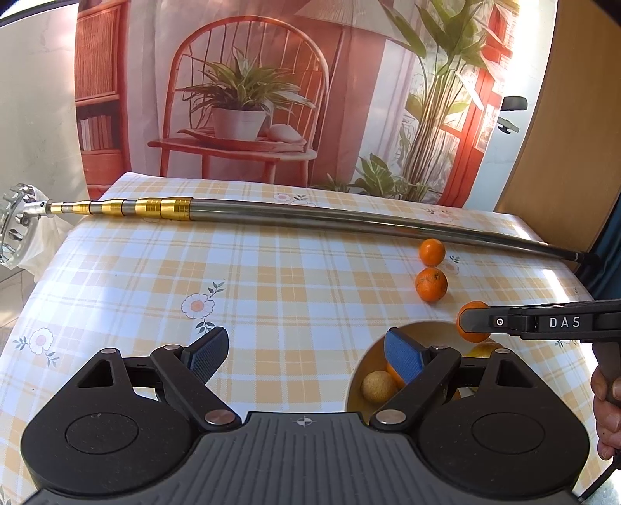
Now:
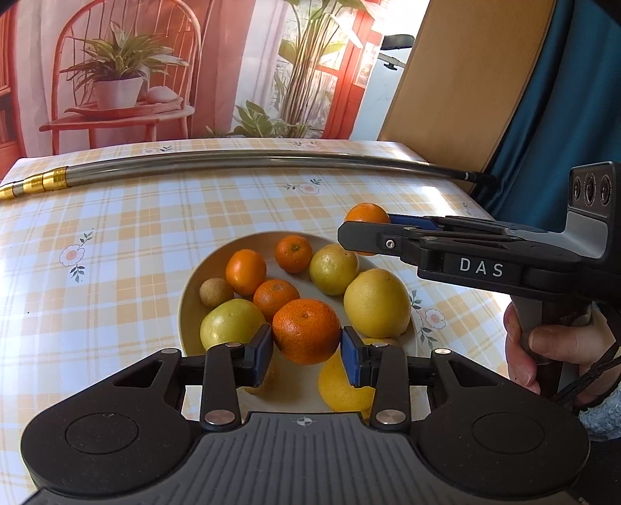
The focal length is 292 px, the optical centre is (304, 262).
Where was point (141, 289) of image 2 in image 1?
[287, 366]
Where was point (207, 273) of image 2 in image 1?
[371, 363]
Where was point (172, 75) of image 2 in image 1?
[297, 115]
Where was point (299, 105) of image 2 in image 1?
[421, 164]
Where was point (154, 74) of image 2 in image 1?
[278, 111]
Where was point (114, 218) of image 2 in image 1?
[250, 272]
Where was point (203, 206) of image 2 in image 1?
[350, 275]
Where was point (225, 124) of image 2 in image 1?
[346, 175]
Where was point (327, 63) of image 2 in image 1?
[451, 124]
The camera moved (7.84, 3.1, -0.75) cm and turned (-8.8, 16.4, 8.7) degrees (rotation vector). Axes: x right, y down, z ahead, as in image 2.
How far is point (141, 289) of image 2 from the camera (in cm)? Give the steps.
Same point in image 1: (287, 366)
Lens distortion: too large to triangulate
Estimated depth ≈ 23.3 cm
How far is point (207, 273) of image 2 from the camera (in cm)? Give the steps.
Same point in image 1: (371, 363)
Lens distortion: too large to triangulate
Estimated depth ≈ 23.4 cm
